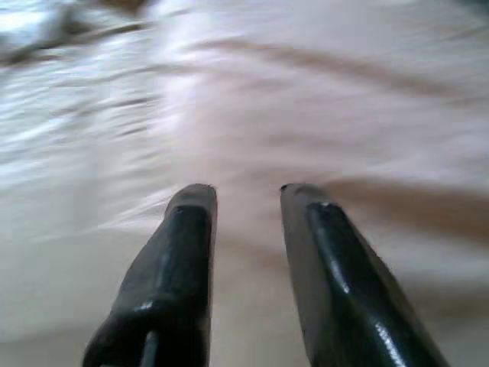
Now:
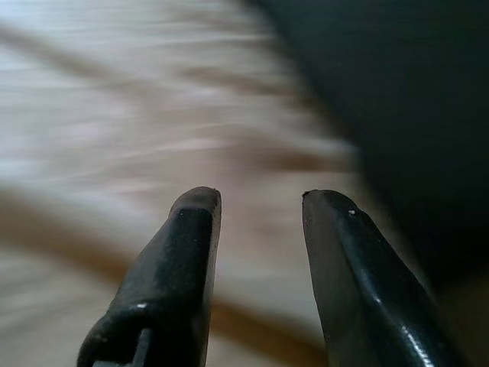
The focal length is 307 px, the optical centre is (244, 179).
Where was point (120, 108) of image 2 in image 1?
[468, 123]
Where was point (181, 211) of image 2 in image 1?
on the gripper
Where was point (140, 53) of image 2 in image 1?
[435, 75]
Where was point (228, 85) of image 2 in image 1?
out of view
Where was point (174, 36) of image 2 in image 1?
[442, 56]
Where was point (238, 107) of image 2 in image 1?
out of view
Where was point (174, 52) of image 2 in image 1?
[458, 70]
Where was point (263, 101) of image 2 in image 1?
out of view
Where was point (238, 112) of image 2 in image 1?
out of view
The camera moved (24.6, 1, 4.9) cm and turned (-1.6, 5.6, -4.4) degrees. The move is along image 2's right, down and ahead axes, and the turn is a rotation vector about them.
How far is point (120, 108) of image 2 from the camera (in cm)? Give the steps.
Same point in image 1: (468, 123)
Lens distortion: small
Without the rotation = (468, 123) rotated by (1.6, -5.6, 4.4) degrees = (429, 133)
Shift in x = 429 - 120 = 309 px
Pixels from centre = 429 - 244 = 185 px
Depth = (focal length * move right - pixels from centre * move ahead) / shift = (307 * 24.6 - 185 * 4.9) / 309 = (7552.2 - 906.5) / 309 = 6645.7 / 309 = 21.5 cm
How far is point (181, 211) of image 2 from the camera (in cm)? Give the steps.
Same point in image 1: it moves with the camera, so can't triangulate
Estimated depth ≈ 7.2 cm
